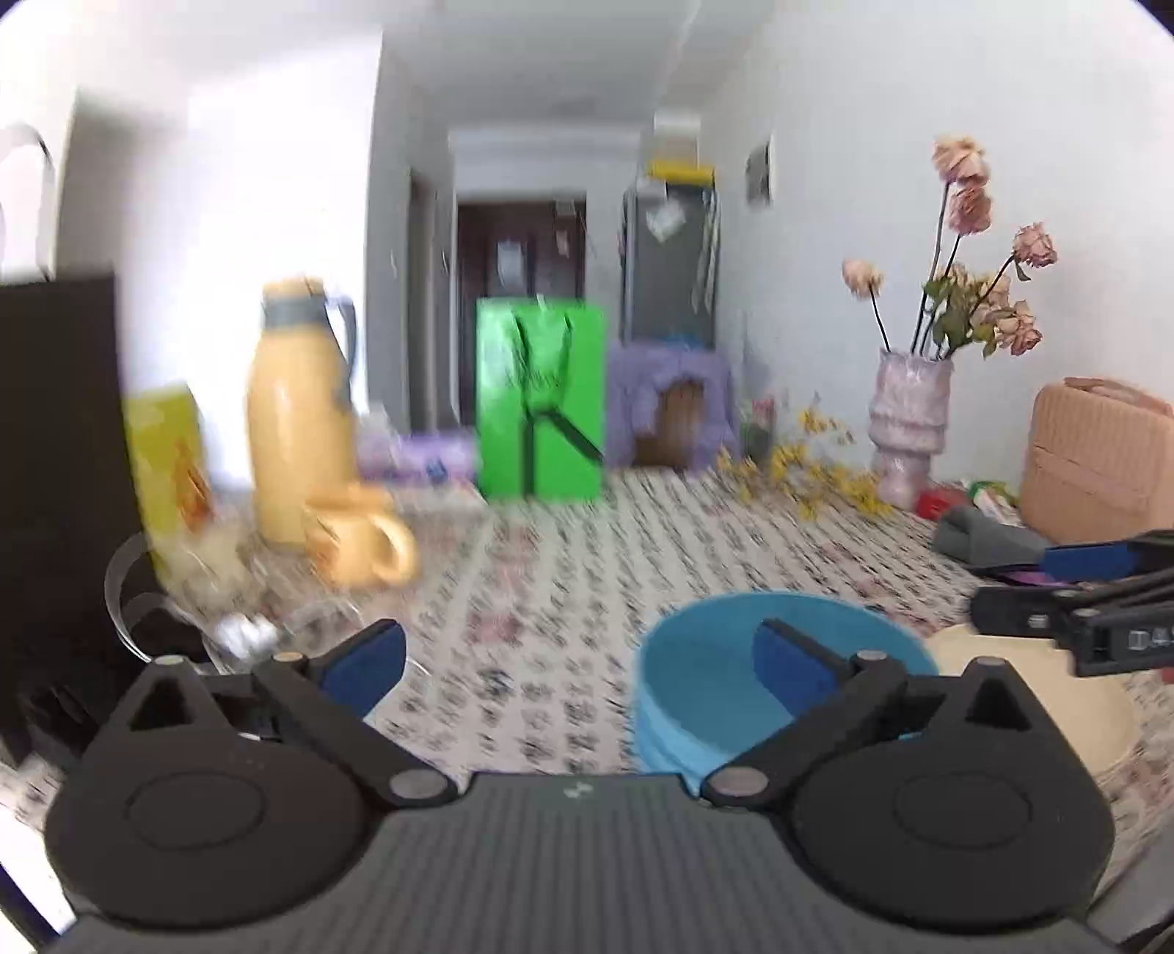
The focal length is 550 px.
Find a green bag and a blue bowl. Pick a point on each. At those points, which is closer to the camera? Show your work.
Green bag: at (540, 352), depth ≈ 70.9 cm
Blue bowl: at (703, 707), depth ≈ 27.3 cm
Comparison: 27.3 < 70.9
Closer to the camera: blue bowl
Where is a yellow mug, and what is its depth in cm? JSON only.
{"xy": [356, 544], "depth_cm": 48.4}
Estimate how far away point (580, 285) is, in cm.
471.7
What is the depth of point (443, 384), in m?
4.602
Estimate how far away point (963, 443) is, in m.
1.011
